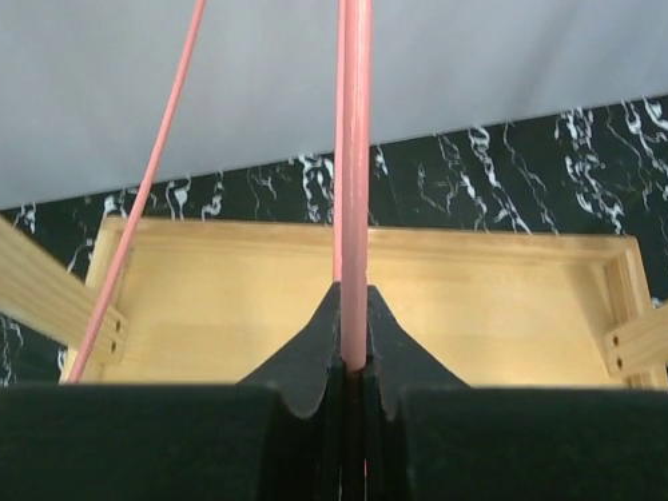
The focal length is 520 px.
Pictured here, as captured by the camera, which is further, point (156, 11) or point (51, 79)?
point (51, 79)

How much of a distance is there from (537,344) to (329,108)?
1.110 ft

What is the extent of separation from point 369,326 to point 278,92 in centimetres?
46.0

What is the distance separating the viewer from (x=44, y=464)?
0.107 feet

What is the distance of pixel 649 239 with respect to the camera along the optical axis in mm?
597

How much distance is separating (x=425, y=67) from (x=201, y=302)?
343 millimetres

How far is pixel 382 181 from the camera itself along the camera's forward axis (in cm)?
62.8

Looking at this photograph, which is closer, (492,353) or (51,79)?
(51,79)

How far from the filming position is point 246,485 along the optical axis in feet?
0.104

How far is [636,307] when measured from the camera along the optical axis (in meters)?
0.515

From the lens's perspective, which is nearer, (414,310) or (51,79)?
(51,79)

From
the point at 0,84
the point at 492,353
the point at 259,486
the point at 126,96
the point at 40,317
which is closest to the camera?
the point at 259,486

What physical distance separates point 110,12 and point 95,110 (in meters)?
0.120

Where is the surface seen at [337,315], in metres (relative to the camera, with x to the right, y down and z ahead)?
(0.001, 0.014, 0.114)

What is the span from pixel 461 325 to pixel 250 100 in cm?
32.1

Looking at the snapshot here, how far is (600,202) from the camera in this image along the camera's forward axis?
617 millimetres

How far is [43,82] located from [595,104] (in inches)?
25.41

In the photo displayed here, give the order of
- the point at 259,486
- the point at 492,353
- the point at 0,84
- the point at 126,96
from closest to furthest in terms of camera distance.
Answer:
the point at 259,486
the point at 0,84
the point at 126,96
the point at 492,353

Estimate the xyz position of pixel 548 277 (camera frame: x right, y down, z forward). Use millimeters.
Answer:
(241, 30, 572)

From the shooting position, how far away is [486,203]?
616 mm

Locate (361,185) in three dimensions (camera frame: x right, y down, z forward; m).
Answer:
(0.005, -0.011, 0.088)

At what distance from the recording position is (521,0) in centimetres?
47.5

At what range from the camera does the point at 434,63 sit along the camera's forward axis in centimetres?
53.3
